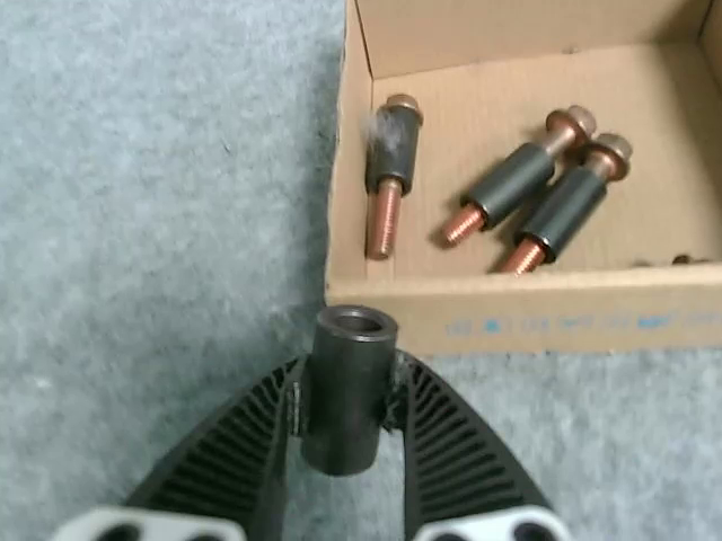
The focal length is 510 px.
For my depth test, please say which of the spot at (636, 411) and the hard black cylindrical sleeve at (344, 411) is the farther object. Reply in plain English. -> Looks like the spot at (636, 411).
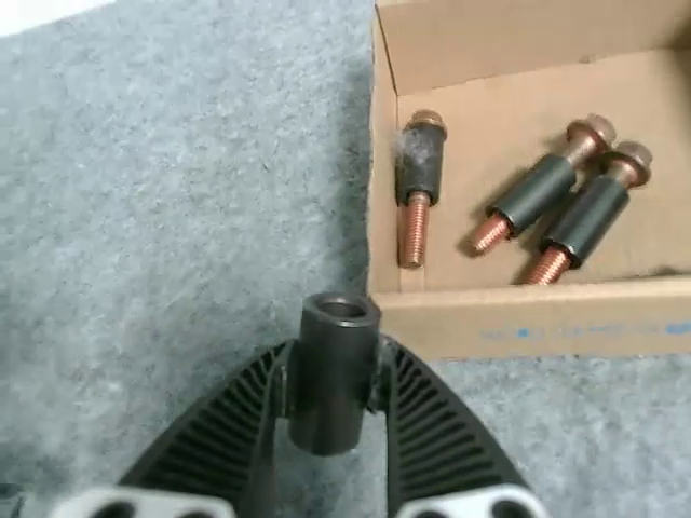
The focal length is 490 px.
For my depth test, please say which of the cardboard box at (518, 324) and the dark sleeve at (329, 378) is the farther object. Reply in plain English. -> Looks like the cardboard box.
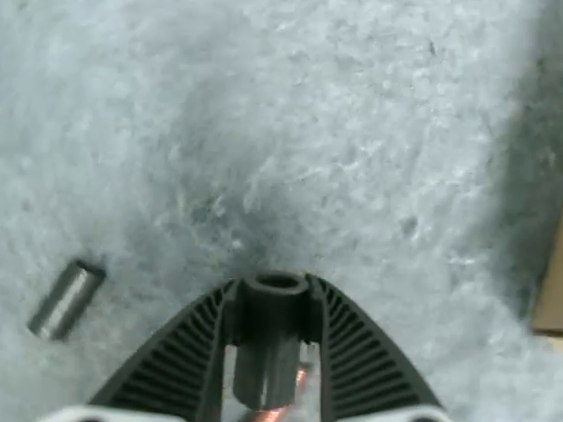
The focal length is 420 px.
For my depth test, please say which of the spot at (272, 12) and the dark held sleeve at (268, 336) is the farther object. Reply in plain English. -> Looks like the spot at (272, 12).
